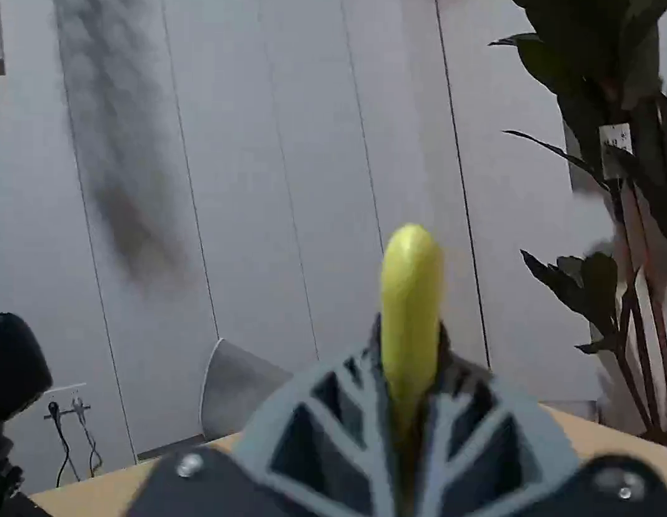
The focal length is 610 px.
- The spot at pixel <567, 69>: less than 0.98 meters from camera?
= No.
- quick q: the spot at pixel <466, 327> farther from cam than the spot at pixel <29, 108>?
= Yes.
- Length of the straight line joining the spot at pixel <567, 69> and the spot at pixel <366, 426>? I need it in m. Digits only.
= 1.41
